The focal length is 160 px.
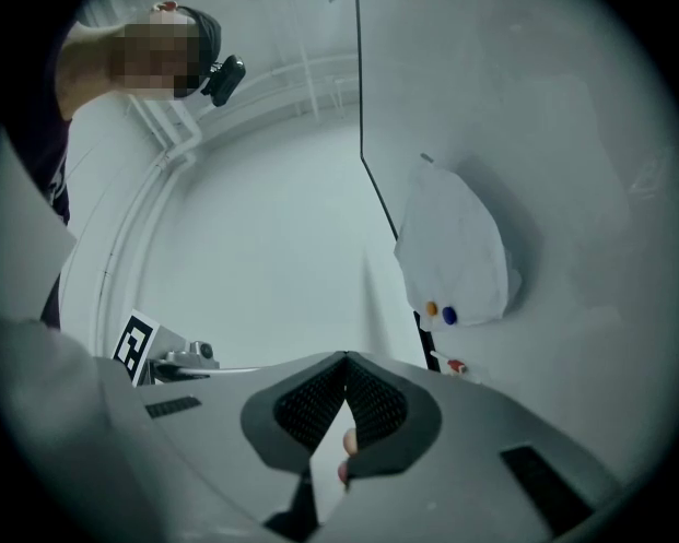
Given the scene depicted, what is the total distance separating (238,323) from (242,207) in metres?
0.827

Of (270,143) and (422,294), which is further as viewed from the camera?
(270,143)

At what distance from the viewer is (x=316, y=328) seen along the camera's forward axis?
27.78 inches

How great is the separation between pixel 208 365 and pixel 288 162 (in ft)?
4.919

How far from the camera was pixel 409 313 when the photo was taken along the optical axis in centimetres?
66.3

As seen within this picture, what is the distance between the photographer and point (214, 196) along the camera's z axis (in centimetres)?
119.7

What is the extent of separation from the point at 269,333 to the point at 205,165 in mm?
2299

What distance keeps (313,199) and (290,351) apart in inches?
34.30

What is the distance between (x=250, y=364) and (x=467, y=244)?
903 mm

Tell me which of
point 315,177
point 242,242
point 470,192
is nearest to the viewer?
point 470,192

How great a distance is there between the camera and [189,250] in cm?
99.6

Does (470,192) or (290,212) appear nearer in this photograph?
(470,192)

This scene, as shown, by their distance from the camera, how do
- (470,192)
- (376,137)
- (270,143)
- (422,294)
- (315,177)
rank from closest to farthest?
(470,192) → (422,294) → (376,137) → (315,177) → (270,143)

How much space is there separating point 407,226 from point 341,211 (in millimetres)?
688

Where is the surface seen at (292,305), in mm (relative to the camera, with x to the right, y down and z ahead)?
(-223, 161, 759)

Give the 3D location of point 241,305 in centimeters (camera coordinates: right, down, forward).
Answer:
(-51.7, 17.9, 78.9)

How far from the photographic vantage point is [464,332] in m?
0.195

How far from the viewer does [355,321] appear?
0.691 metres

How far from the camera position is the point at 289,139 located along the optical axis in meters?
1.388

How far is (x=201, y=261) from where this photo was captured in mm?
937

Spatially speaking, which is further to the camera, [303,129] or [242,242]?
[303,129]

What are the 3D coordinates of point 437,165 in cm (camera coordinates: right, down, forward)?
(13.2, -14.3, 17.9)

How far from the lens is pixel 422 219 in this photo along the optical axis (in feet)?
0.750
